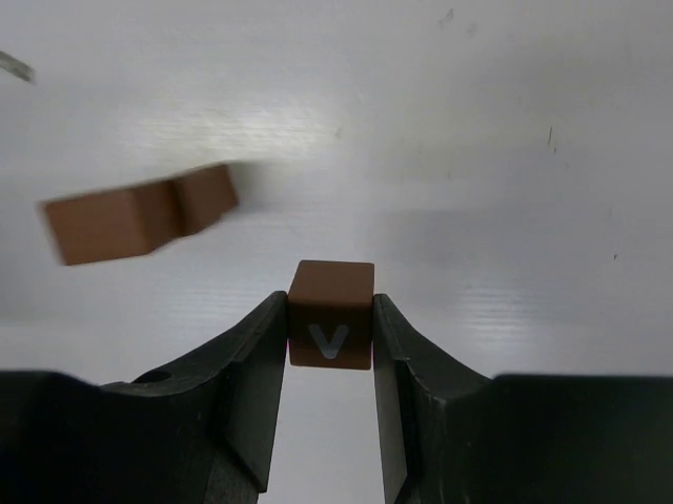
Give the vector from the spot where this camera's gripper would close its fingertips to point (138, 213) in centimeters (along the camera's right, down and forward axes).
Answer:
(-8.1, -3.4, 2.2)

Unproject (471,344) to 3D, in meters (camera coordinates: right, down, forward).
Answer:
(0.082, 0.063, 0.268)

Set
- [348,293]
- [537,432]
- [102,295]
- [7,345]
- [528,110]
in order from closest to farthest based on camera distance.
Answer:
[537,432]
[348,293]
[528,110]
[102,295]
[7,345]

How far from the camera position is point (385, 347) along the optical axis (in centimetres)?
9.8

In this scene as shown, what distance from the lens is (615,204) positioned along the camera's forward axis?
0.232 meters

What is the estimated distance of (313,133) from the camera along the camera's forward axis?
0.240m

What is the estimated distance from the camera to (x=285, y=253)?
0.866 ft

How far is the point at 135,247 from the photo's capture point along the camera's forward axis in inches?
6.88

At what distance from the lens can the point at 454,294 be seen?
0.259 meters

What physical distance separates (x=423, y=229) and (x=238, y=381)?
187 mm

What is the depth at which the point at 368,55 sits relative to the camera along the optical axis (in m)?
0.224

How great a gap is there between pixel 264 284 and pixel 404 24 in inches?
6.87

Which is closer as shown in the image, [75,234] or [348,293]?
[348,293]

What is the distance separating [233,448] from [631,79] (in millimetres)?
252

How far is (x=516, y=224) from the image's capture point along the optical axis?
0.242 metres

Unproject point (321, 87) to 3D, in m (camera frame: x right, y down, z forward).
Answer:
(-0.014, -0.091, 0.232)

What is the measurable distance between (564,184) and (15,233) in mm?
357

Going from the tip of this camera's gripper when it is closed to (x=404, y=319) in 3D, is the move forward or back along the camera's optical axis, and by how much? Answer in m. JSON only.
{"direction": "back", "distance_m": 0.037}

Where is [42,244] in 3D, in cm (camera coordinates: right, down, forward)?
(-21.0, -0.3, 28.3)

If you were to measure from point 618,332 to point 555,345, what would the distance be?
0.038 metres

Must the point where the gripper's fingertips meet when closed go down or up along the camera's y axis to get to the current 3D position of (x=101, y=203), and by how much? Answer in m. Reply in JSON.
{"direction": "up", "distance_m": 0.038}

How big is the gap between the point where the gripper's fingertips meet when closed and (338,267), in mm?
14

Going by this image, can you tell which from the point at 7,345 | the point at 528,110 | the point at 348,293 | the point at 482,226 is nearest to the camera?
the point at 348,293

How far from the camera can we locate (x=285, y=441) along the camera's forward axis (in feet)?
1.012

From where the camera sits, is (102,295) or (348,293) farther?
(102,295)

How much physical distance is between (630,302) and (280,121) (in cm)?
23.7

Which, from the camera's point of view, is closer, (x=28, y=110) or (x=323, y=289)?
(x=323, y=289)
